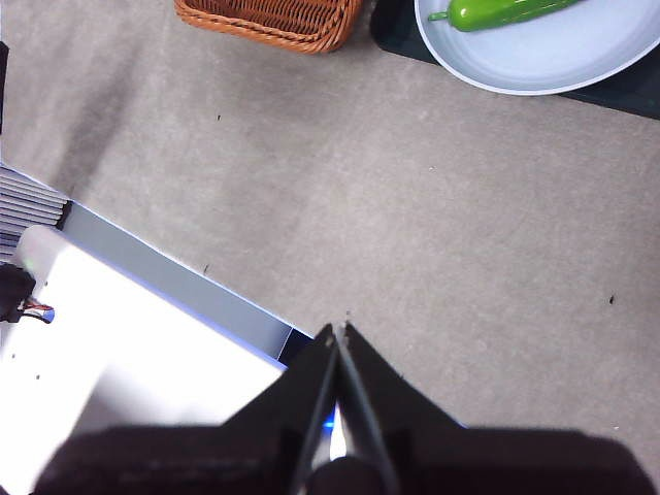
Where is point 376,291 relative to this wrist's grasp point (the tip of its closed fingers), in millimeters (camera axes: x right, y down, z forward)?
(33, 12, 257)

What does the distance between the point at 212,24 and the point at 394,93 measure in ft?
0.589

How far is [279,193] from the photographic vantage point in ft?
1.456

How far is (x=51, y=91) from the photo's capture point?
601 millimetres

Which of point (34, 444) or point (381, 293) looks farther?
point (34, 444)

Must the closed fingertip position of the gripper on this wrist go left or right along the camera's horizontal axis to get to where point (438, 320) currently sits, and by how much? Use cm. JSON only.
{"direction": "right", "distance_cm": 8.0}

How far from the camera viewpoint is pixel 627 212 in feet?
1.078

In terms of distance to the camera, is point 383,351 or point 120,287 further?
point 120,287

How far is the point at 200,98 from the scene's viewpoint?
19.73 inches

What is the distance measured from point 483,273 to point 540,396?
0.313 ft

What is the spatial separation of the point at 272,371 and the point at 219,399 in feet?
0.204

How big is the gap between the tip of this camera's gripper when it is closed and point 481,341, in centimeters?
24.9

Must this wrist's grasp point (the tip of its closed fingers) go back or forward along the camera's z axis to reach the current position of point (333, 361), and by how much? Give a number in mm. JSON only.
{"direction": "back", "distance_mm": 26}

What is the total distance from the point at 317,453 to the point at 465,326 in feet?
0.944

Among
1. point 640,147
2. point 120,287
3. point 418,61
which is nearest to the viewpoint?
point 640,147

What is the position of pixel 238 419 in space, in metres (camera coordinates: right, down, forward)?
(-0.017, 0.030, 0.080)

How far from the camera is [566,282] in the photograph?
0.337 metres

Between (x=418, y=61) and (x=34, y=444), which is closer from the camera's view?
(x=418, y=61)

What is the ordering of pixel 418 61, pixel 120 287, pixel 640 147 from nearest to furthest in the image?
1. pixel 640 147
2. pixel 418 61
3. pixel 120 287

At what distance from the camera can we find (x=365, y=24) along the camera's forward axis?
0.436 meters

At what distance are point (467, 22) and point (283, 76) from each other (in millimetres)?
183

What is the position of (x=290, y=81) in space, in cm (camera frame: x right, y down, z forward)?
(-4.7, -16.2, 45.9)

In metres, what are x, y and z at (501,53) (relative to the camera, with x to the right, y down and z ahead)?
(0.131, -0.155, 0.375)

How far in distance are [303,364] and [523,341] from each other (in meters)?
0.282

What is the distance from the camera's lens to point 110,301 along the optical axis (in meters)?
0.498

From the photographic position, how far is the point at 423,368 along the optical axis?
366mm

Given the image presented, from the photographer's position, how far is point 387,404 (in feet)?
0.282
